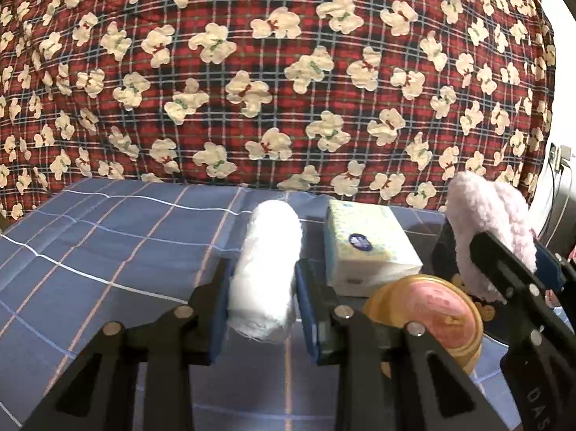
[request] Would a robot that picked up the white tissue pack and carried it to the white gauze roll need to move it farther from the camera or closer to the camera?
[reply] closer
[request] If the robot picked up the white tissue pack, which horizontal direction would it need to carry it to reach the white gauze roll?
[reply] left
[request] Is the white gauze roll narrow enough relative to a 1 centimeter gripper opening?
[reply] No
